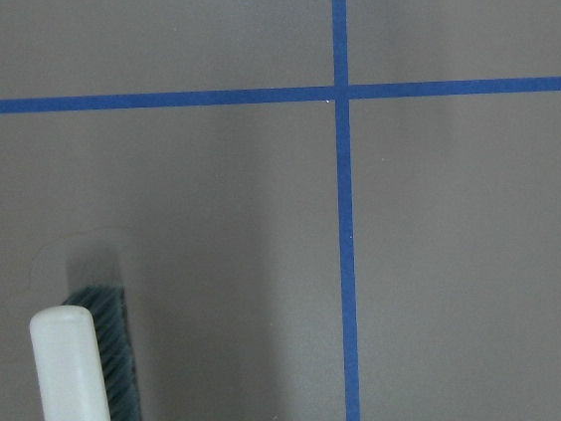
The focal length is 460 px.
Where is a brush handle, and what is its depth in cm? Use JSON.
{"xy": [63, 330], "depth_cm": 27.1}
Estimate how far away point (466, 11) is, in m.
0.32
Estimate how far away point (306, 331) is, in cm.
32.7
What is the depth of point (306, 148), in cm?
32.5
